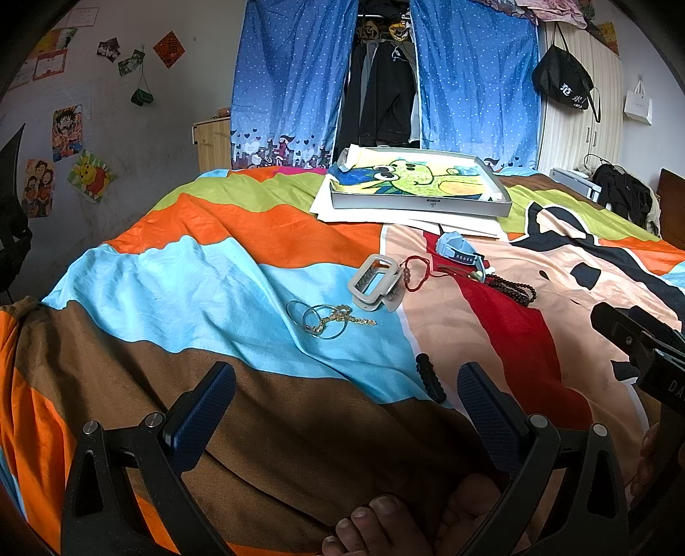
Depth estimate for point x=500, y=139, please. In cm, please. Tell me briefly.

Roughly 96.2 cm.

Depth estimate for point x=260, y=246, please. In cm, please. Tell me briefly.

Roughly 38.5 cm.

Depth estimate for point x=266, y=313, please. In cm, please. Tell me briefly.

Roughly 24.3 cm.

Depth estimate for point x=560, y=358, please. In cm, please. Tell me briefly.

Roughly 21.5 cm.

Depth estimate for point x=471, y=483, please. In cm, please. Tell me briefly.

Roughly 12.4 cm.

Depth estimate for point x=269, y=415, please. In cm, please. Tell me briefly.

Roughly 16.3 cm.

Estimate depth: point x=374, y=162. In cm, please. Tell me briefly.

58.9 cm or so.

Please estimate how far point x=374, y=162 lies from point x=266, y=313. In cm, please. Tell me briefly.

~50.2 cm

